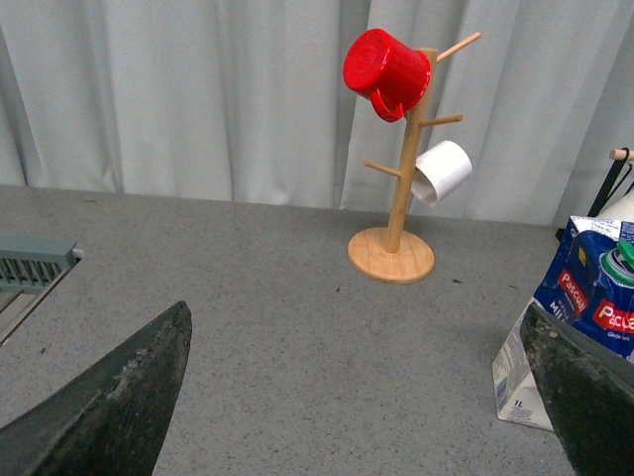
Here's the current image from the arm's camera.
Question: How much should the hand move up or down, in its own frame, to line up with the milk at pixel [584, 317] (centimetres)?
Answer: 12.8cm down

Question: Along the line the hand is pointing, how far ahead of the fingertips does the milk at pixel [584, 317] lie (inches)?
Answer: 5.8in

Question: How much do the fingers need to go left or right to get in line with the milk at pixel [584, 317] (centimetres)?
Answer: 19.1cm right

